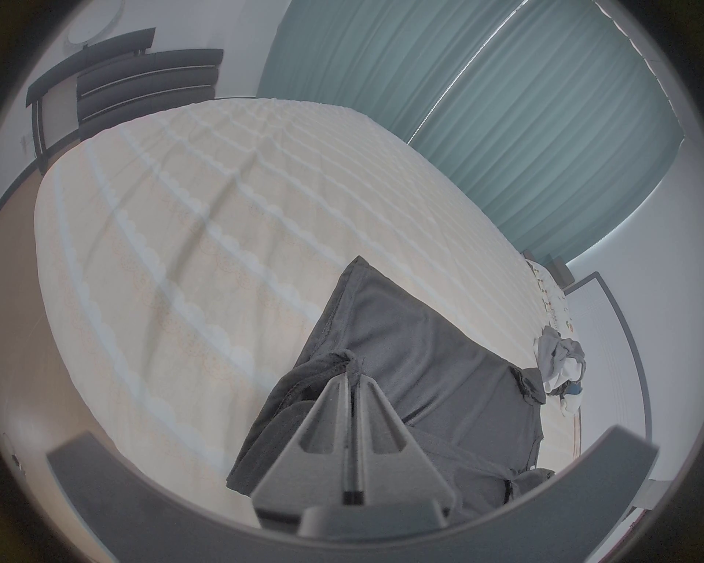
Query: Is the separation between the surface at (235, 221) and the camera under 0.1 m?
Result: No
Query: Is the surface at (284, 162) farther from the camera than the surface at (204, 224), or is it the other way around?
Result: The surface at (284, 162)
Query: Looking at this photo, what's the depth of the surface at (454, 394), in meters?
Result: About 0.212 m
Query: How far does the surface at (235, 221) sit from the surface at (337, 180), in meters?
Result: About 0.222 m
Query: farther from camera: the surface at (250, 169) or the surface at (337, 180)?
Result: The surface at (337, 180)
